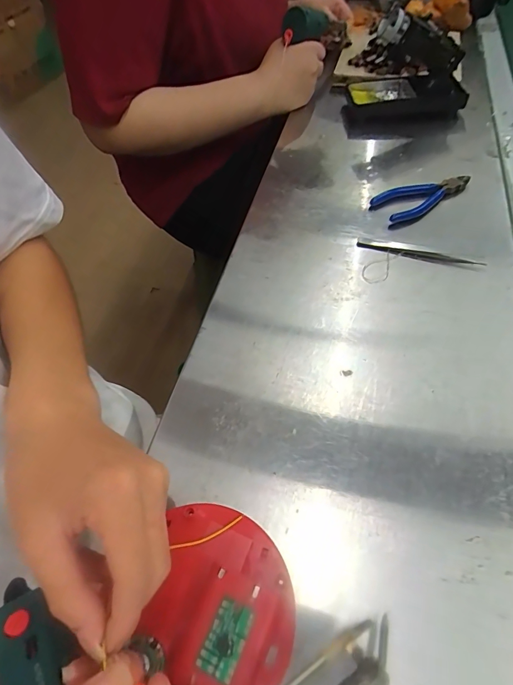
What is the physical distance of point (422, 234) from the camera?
438 millimetres

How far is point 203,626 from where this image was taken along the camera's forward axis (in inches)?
8.85

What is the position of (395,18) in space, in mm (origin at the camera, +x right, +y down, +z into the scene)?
(183, -426, 508)

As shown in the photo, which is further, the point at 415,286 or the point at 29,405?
the point at 415,286

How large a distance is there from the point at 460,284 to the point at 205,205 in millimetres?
441

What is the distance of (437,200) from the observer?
45.6 centimetres

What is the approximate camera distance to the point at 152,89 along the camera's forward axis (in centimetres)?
57.1

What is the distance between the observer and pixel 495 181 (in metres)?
0.481

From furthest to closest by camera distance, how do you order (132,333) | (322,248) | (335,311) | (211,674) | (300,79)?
(132,333)
(300,79)
(322,248)
(335,311)
(211,674)

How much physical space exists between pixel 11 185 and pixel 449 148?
1.911 ft

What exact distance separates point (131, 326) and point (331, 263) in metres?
1.142

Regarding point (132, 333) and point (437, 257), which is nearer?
point (437, 257)

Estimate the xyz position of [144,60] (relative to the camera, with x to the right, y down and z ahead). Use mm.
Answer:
(-154, -388, 531)

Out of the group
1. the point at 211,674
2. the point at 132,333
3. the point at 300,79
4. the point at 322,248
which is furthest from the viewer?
the point at 132,333

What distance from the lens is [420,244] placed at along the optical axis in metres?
0.427

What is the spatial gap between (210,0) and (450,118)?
1.210ft

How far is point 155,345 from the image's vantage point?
4.588 ft

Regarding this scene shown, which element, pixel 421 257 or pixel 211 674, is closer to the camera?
pixel 211 674

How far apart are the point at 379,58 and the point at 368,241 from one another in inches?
15.21

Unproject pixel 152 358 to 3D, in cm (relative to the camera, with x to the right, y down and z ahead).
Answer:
(-37.9, 6.0, 140.2)

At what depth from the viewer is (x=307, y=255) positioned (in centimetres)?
42.1

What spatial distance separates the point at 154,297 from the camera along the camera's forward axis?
4.551 feet

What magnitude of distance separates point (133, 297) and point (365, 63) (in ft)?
3.437
